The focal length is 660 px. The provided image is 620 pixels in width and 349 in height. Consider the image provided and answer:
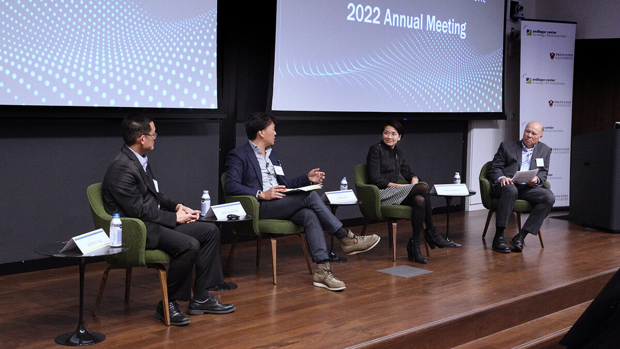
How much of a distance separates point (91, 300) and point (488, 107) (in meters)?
5.37

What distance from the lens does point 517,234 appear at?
5742 mm

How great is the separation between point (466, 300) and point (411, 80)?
326 cm

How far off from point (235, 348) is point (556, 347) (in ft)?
6.33

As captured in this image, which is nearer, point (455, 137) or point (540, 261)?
point (540, 261)

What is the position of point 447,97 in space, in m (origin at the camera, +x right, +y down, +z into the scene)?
(1.52, -0.85, 7.25)

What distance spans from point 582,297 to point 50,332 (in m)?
3.59

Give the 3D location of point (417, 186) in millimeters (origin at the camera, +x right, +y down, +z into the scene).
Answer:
(851, 98, 5203)

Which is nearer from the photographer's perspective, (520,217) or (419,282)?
(419,282)

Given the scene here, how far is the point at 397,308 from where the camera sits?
390 cm

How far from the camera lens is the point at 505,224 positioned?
5.73 metres

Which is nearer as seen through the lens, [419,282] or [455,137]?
[419,282]

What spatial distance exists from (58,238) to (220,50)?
6.46 ft

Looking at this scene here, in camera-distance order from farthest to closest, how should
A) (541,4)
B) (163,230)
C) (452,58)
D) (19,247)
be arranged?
1. (541,4)
2. (452,58)
3. (19,247)
4. (163,230)

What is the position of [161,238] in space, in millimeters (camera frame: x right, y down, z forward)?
(-793, 343, 3512)

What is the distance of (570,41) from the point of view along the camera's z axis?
825 cm

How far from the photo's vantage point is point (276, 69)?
5570mm

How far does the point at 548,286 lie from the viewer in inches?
177

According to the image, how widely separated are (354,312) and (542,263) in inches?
84.6

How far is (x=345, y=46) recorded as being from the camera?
241 inches

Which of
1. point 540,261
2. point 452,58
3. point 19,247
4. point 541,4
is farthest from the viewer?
point 541,4

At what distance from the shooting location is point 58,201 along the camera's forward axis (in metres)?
4.65

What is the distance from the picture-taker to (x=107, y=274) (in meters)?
3.69
